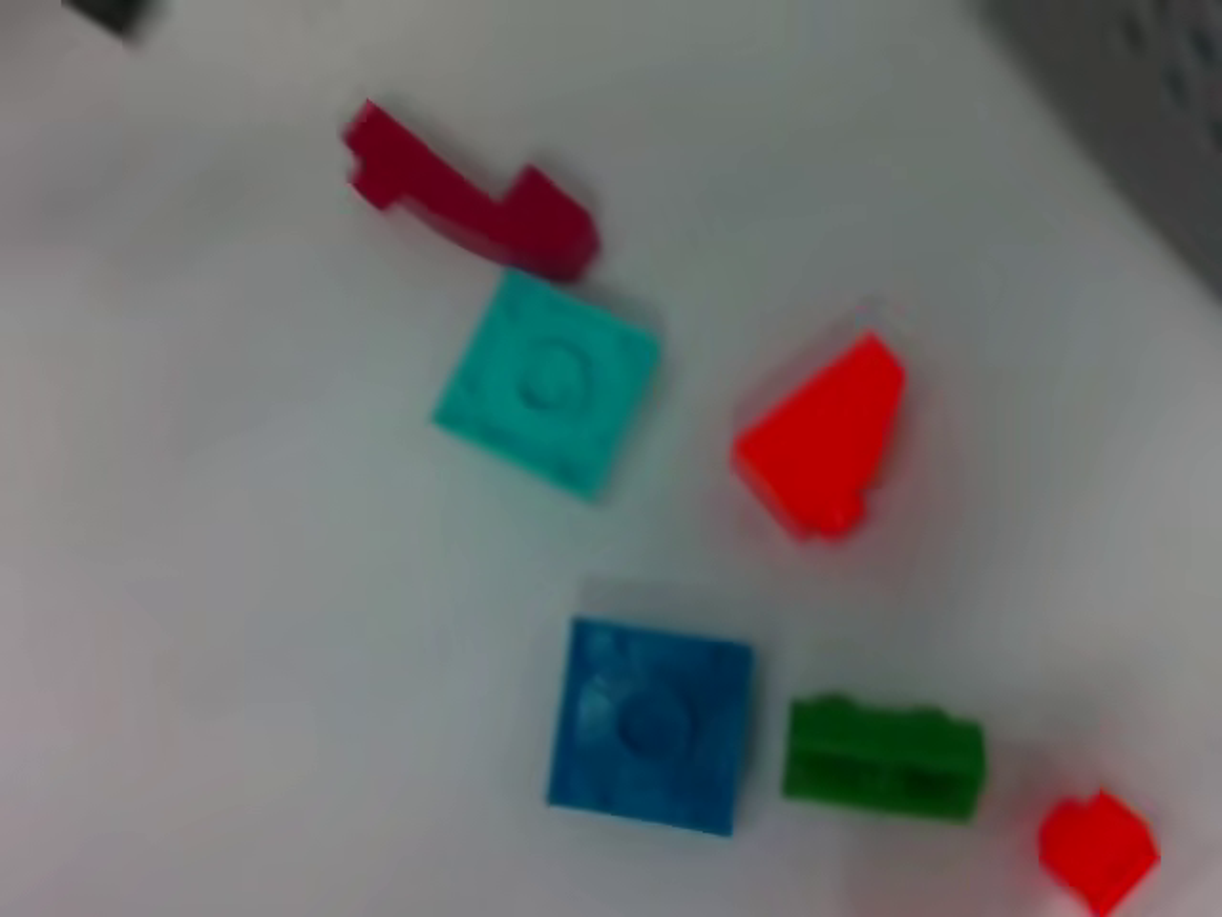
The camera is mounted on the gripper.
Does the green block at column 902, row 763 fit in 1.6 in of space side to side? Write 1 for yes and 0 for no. 1
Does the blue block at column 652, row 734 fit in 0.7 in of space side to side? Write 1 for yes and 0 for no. 0
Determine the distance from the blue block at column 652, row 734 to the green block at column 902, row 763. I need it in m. ~0.040 m
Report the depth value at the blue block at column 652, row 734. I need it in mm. Estimated at 193 mm.
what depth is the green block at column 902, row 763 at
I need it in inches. It's about 7.3 in away.
